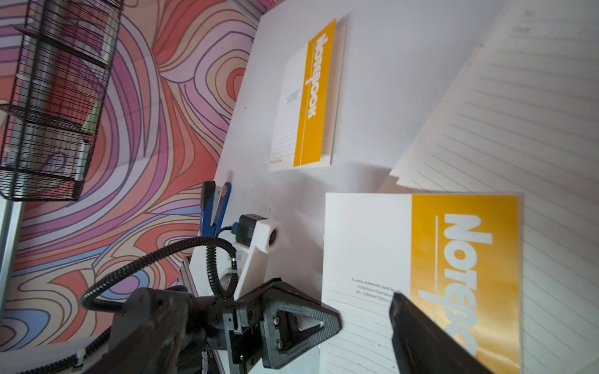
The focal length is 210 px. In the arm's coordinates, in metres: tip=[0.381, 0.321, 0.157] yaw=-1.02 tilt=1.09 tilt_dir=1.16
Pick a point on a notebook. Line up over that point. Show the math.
Notebook: at (306, 111)
Going straight down, the gripper lands at: (409, 289)
Offset right in the picture ≈ -0.103 m
Offset up in the picture ≈ 0.229 m
Picture right, in the arm's axes = (cos(yaw), sin(yaw)) = (cos(-1.02), sin(-1.02)) = (0.523, -0.852)
Picture up, in the arm's axes = (-sin(yaw), cos(yaw)) = (0.852, 0.523)
Move = offset right × picture right + offset up × picture up = -0.103 × (0.523, -0.852) + 0.229 × (0.852, 0.523) = (0.141, 0.208) m
New position = tip + move = (0.381, 0.321) + (0.141, 0.208) = (0.522, 0.529) m
Length of the move = √(0.141² + 0.208²) = 0.251 m
Already lined up (within 0.02 m)? 0.251 ≥ 0.02, so no
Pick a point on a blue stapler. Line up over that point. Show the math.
Blue stapler: at (215, 194)
Going straight down, the gripper lands at: (409, 289)
Offset right in the picture ≈ -0.393 m
Offset up in the picture ≈ 0.169 m
Picture right, in the arm's axes = (cos(yaw), sin(yaw)) = (cos(-1.02), sin(-1.02)) = (0.523, -0.852)
Picture up, in the arm's axes = (-sin(yaw), cos(yaw)) = (0.852, 0.523)
Move = offset right × picture right + offset up × picture up = -0.393 × (0.523, -0.852) + 0.169 × (0.852, 0.523) = (-0.062, 0.423) m
New position = tip + move = (0.381, 0.321) + (-0.062, 0.423) = (0.319, 0.744) m
Length of the move = √((-0.062)² + 0.423²) = 0.428 m
Already lined up (within 0.02 m)? 0.428 ≥ 0.02, so no
